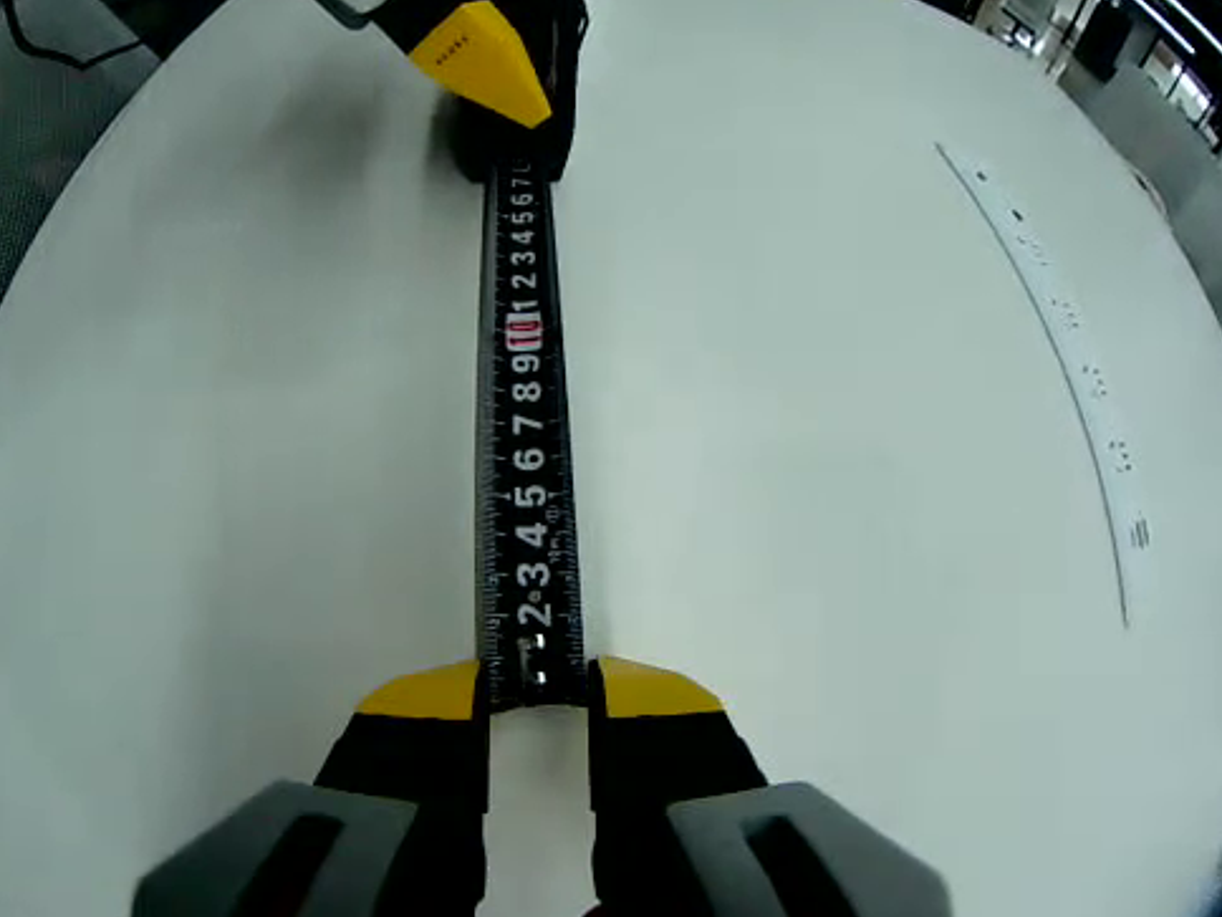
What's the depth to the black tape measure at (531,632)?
116 millimetres
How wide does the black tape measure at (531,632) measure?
23 millimetres
